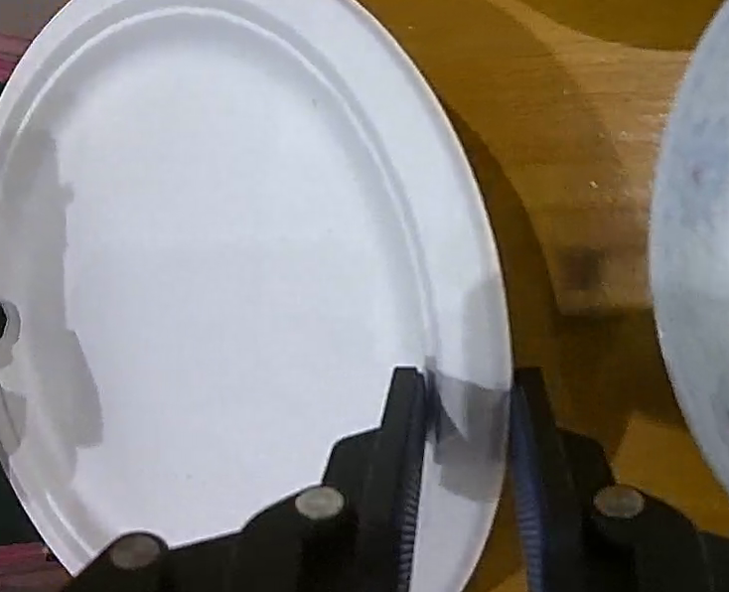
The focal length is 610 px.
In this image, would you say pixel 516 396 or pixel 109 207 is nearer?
pixel 516 396

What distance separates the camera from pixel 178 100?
0.164 m

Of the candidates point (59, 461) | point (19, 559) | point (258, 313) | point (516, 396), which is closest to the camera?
point (516, 396)

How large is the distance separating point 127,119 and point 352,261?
3.59 inches

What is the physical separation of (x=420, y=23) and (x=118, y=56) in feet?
0.322

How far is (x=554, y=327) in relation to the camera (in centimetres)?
16.5

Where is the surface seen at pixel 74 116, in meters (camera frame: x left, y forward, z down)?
(0.102, 0.187, -0.058)

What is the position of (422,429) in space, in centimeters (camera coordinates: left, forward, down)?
(-1.1, 11.6, 2.6)

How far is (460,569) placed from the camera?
0.124 m

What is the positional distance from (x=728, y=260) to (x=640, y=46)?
6.7 centimetres

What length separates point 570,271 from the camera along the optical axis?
0.162m

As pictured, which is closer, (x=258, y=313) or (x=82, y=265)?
(x=258, y=313)

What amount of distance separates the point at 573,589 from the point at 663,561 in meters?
0.012

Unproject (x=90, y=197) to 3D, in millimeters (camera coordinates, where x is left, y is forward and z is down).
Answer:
(95, 193, -31)

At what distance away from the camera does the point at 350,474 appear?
0.317 feet

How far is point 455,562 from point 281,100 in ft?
0.383

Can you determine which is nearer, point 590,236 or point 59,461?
point 590,236

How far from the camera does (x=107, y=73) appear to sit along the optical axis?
6.85 inches

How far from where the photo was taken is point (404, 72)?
0.387ft

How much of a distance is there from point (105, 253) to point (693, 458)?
19.3 cm

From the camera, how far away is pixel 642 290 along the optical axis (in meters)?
0.152

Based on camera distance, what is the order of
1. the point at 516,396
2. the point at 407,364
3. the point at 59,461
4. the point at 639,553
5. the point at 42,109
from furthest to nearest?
the point at 59,461 → the point at 42,109 → the point at 407,364 → the point at 516,396 → the point at 639,553

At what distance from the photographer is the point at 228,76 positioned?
0.153 metres
